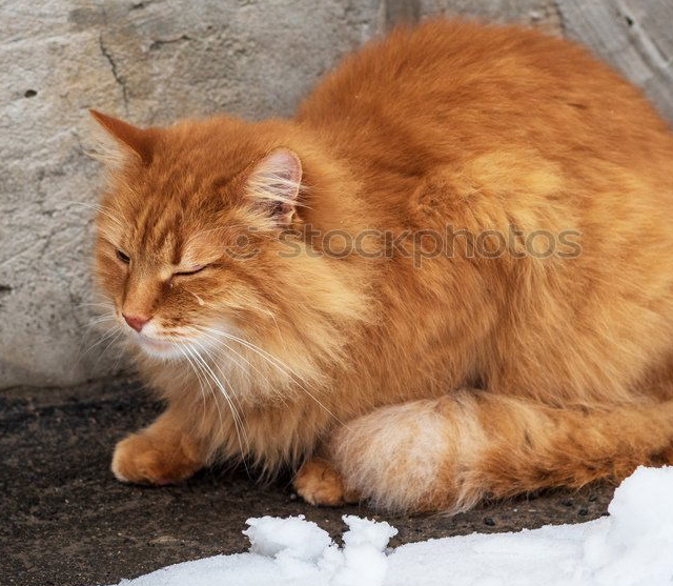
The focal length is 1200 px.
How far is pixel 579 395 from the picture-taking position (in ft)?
10.5

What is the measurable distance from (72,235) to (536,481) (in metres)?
1.53

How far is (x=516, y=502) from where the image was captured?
10.0 feet

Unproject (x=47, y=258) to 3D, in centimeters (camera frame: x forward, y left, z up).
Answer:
(356, 85, 10)

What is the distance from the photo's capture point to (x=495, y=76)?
3.21 meters

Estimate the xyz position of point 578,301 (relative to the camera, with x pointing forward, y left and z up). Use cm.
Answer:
(313, -64, -2)

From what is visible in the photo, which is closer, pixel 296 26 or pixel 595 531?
pixel 595 531

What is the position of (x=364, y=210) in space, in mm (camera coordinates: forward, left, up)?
(2966, -69, 204)

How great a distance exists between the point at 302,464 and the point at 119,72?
123cm

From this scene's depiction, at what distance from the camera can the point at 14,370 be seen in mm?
3655

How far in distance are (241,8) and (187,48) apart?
0.19 metres

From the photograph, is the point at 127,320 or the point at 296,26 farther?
the point at 296,26

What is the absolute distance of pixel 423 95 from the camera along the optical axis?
318 centimetres

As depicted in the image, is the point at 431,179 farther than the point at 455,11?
No

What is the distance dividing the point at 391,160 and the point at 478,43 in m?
0.51

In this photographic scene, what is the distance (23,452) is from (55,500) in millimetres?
294

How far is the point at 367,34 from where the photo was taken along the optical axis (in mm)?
3623

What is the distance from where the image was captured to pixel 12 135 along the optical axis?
3394 mm

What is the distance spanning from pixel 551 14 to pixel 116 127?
1.52 m

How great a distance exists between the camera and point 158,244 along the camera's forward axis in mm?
2881

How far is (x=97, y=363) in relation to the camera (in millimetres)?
3743
